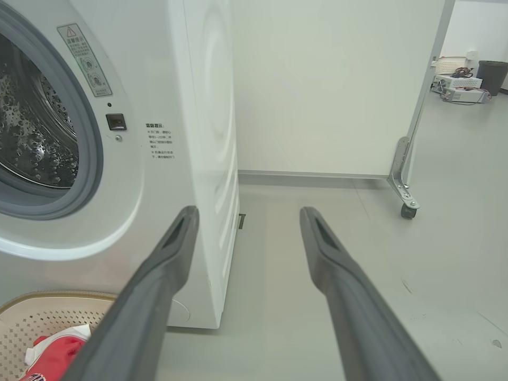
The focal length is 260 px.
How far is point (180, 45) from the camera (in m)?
0.258
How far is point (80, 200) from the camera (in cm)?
37.6
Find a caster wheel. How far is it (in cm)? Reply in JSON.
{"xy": [407, 213], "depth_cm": 82.4}
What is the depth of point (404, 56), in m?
0.704
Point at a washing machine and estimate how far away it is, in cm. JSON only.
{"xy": [127, 114], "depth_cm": 30.1}
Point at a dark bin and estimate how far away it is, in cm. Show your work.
Position in the image: (492, 72)
Edges: (478, 67), (503, 80)
Apparent size = sqrt((503 - 478)^2 + (80 - 67)^2) = 28 px
True size ≈ 24.1 cm
Distance from the camera = focal length * true size / apparent size = 260 * 24.1 / 28 = 223.8 cm
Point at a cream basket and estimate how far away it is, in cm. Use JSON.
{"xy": [41, 313], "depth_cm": 47.7}
